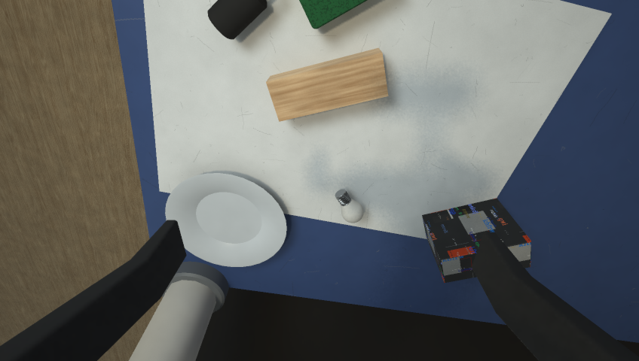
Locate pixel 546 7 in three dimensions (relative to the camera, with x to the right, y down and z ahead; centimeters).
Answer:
(18.7, -14.2, 25.4)

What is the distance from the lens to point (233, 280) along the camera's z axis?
0.444 m

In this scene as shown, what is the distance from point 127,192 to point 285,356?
4.211 ft

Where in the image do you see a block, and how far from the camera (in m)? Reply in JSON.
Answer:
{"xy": [328, 85], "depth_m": 0.269}

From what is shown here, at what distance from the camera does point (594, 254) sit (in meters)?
0.399

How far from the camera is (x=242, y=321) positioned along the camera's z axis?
2.020ft

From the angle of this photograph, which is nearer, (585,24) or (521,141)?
(585,24)

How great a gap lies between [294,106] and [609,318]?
1.869 feet

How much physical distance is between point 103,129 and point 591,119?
1.568 metres

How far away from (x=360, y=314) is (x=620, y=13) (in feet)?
2.045

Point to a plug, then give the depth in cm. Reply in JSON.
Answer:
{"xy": [234, 15], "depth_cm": 24.0}

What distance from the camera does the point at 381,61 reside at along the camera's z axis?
0.844ft

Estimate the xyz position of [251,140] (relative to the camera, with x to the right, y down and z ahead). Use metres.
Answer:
(-0.072, -0.042, 0.324)

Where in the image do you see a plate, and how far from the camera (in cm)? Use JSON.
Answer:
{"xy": [227, 219], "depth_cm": 37.7}

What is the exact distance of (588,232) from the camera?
38.0 cm

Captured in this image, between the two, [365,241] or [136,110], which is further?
[365,241]

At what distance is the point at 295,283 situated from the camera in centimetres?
44.4

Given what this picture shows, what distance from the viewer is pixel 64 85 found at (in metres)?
1.220

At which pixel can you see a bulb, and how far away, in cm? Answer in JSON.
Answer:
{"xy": [349, 207], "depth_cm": 34.1}

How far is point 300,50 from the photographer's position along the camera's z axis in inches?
10.90

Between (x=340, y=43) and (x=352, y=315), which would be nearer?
(x=340, y=43)

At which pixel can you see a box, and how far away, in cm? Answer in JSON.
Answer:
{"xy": [466, 234], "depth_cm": 32.4}
